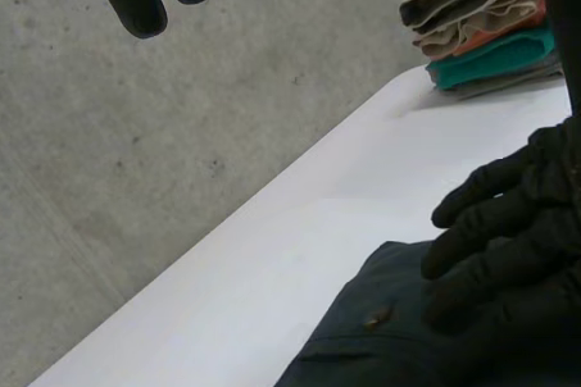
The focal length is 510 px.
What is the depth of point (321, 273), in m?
0.466
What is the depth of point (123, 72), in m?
0.674
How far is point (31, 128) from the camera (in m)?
0.601
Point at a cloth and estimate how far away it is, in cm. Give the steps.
Position in the image: (520, 49)
Endpoints: (487, 44), (498, 74)
Size in the image = sqrt((498 - 487)^2 + (74 - 44)^2) = 32 px
True size: about 4.0 cm
Distance from the camera = focal length * true size / size in the image = 510 * 4.0 / 32 = 63.8 cm
